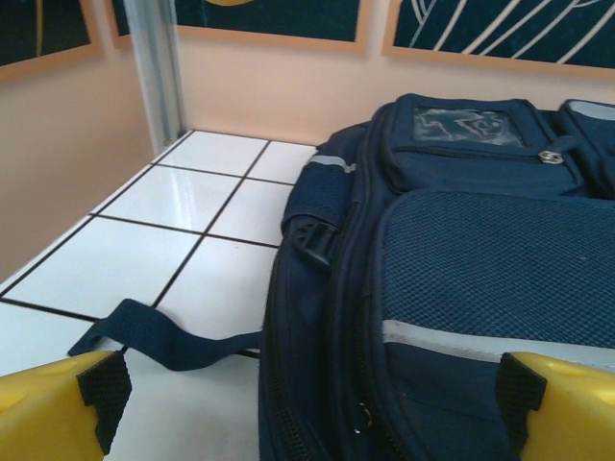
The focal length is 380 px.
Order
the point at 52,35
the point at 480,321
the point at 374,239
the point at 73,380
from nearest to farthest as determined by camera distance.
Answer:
the point at 73,380 < the point at 480,321 < the point at 374,239 < the point at 52,35

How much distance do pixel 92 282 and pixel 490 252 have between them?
9.78 inches

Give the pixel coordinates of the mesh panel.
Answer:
(490, 259)

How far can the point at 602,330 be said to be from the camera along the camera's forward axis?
0.14 meters

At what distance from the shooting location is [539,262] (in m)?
0.17

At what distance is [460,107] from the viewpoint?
0.33 meters

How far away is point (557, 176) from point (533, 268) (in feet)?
0.32

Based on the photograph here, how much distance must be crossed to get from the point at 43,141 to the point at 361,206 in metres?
0.28

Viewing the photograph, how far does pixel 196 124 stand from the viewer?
0.51 m

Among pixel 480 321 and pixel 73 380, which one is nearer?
pixel 73 380

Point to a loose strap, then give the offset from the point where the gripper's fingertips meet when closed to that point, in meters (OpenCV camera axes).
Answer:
(163, 338), offset (-0.083, 0.027, 0.125)

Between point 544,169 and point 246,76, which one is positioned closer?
point 544,169

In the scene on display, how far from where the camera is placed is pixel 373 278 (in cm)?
16.3

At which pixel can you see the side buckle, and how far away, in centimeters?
(315, 240), 21.7 centimeters

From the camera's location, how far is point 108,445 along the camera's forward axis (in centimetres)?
8.7

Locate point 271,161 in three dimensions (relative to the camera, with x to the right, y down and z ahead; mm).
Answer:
(-38, -79, 423)

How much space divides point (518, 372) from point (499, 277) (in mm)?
81

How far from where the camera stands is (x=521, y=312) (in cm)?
14.5

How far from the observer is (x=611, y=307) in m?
0.14

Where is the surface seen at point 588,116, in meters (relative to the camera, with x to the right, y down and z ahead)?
(0.219, -0.090, 0.291)
